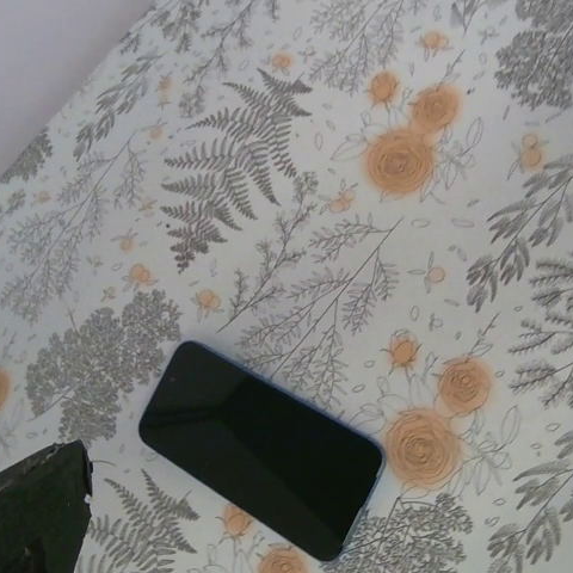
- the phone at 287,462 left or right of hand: left
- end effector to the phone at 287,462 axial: 0.153 metres
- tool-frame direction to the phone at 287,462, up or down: down
